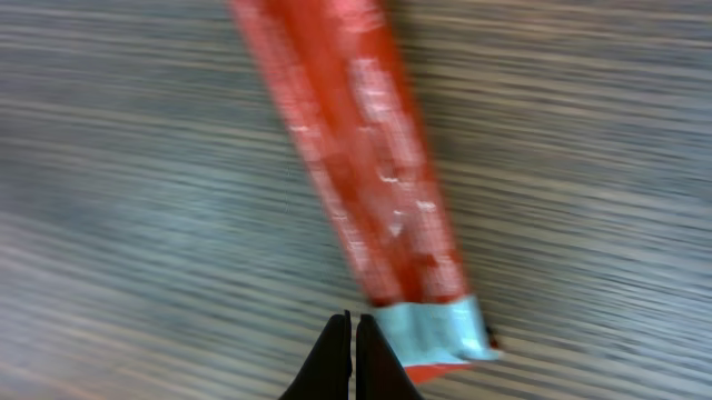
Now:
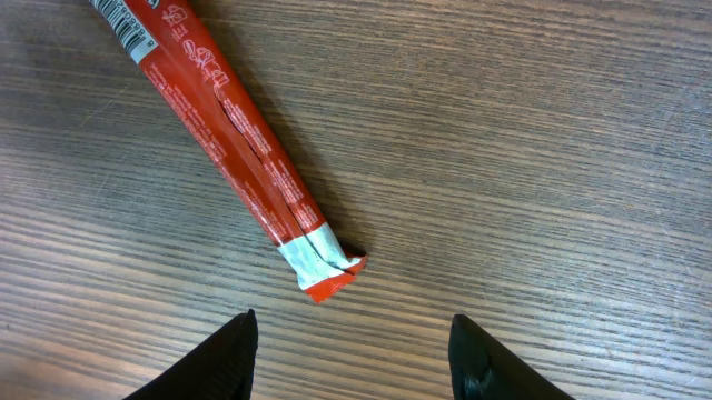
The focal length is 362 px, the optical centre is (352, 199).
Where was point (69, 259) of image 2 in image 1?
[96, 290]
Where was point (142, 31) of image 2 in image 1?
out of view
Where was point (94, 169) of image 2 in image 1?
[129, 168]
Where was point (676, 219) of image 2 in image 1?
out of view
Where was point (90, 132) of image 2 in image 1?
[126, 112]
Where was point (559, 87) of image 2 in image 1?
out of view
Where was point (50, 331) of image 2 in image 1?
[73, 374]
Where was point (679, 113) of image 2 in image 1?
out of view
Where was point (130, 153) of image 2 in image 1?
[184, 145]
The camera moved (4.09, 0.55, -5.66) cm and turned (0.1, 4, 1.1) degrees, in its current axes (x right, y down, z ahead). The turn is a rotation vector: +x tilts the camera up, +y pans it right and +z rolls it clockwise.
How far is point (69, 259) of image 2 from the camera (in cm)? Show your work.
Match in image 1: (96, 290)
Lens distortion: small
Corrected for the turn = (96, 290) rotated by (-0.1, -4, -1.1) degrees = (58, 301)
Parallax in y = 301 - 259 = 42 px
Pixels from centre = 301 - 199 = 102 px
Depth = (focal length × move down - pixels from centre × move ahead) / parallax = (362 × 0.55 - 102 × (-5.66)) / 42 = (199.1 - (-577.32)) / 42 = 776.42 / 42 = 18.5 cm
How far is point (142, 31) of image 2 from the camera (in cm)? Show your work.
Match in image 1: out of view, so can't triangulate
Depth by eye ≈ 11.9 cm
